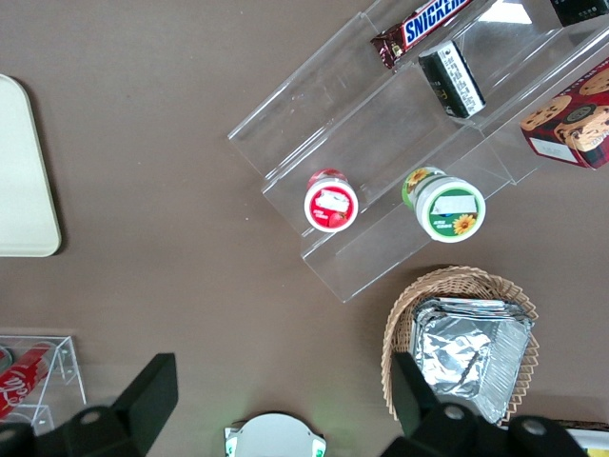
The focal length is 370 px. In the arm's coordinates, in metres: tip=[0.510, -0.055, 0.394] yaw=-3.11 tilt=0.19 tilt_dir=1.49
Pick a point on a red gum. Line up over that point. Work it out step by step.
Red gum: pixel (330, 202)
Where the gripper would land: (304, 211)
Offset right in the picture ≈ 0.026 m
Offset up in the picture ≈ 0.009 m
Picture right, in the arm's axes = (cos(yaw), sin(yaw)) = (cos(-3.11), sin(-3.11)) = (-1.000, -0.032)
Picture up, in the arm's axes = (-sin(yaw), cos(yaw)) = (0.032, -1.000)
Move = offset right × picture right + offset up × picture up = 0.026 × (-1.000, -0.032) + 0.009 × (0.032, -1.000) = (-0.026, -0.010) m
Goal = tip + move = (0.510, -0.055) + (-0.026, -0.010) = (0.484, -0.065) m
Distance to move = √((-0.026)² + (-0.010)²) = 0.028 m
Lined up before moving (within 0.02 m)? 0.028 ≥ 0.02, so no
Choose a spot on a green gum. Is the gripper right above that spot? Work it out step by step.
Green gum: pixel (449, 208)
Where the gripper would land: (304, 211)
Offset right in the picture ≈ 0.124 m
Offset up in the picture ≈ 0.018 m
Picture right, in the arm's axes = (cos(yaw), sin(yaw)) = (cos(-3.11), sin(-3.11)) = (-1.000, -0.032)
Picture up, in the arm's axes = (-sin(yaw), cos(yaw)) = (0.032, -1.000)
Move = offset right × picture right + offset up × picture up = 0.124 × (-1.000, -0.032) + 0.018 × (0.032, -1.000) = (-0.123, -0.022) m
Goal = tip + move = (0.510, -0.055) + (-0.123, -0.022) = (0.387, -0.077) m
Distance to move = √((-0.123)² + (-0.022)²) = 0.125 m
Lined up (within 0.02 m)? 0.125 ≥ 0.02, so no
